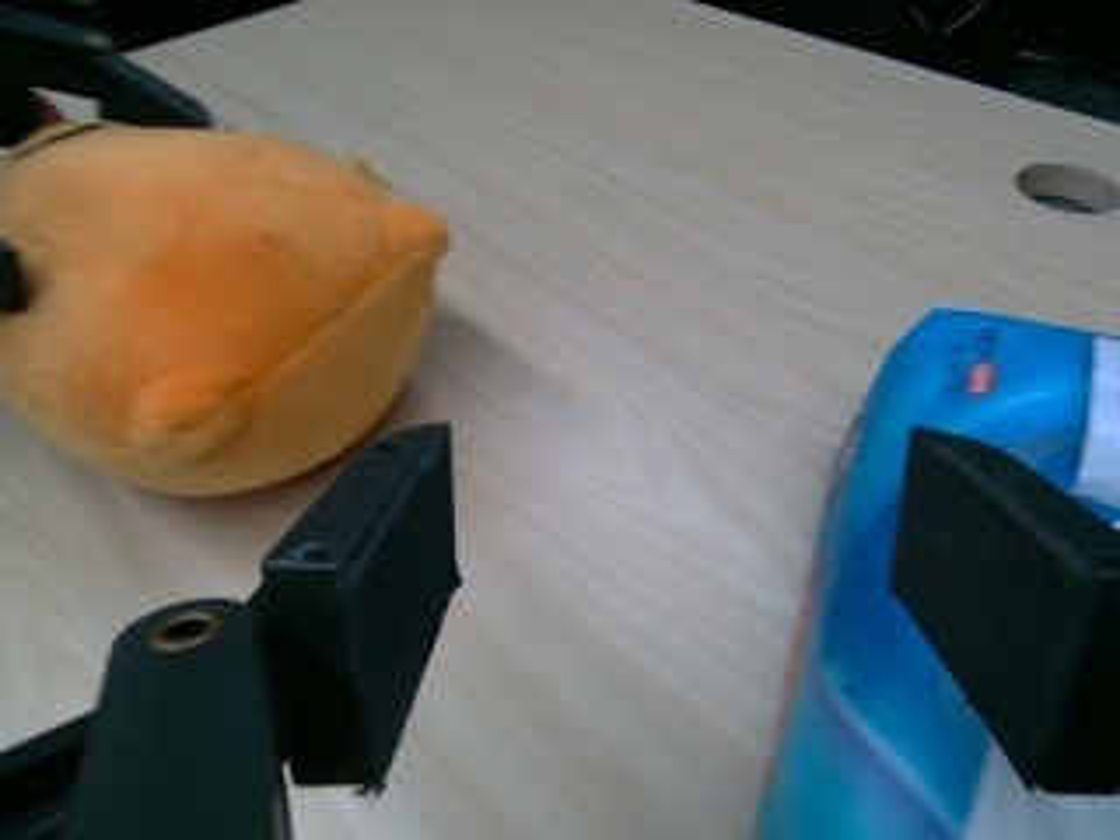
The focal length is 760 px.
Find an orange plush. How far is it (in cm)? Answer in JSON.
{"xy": [201, 358], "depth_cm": 19.5}
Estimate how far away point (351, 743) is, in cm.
7.0
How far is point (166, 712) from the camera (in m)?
0.054
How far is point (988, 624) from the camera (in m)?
0.081
